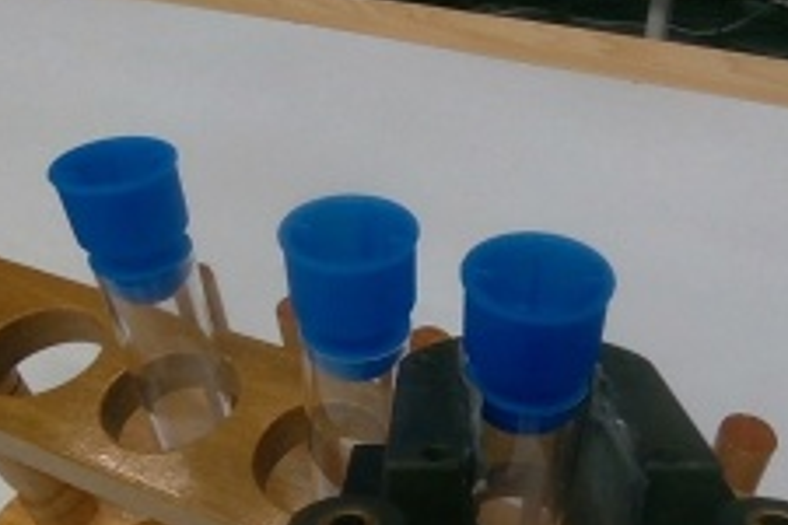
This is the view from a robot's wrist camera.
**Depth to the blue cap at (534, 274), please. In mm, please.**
69 mm.

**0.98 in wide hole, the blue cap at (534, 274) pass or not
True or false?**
True.

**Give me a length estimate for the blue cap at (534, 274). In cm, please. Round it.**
2 cm.

